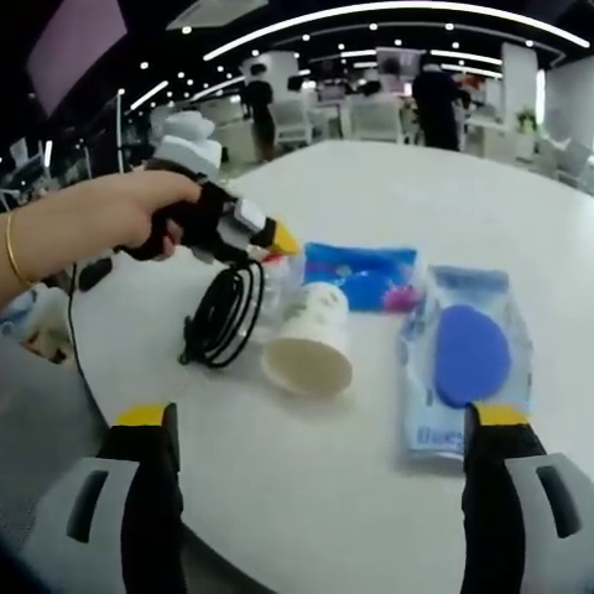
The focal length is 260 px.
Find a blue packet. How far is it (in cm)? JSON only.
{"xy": [375, 275], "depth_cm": 28.5}
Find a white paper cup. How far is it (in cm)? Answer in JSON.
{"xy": [306, 359], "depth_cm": 18.1}
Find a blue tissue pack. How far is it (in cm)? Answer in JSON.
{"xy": [432, 417], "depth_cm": 16.8}
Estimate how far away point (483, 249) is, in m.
0.332
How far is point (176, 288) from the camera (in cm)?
34.2
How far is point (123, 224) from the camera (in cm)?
13.8
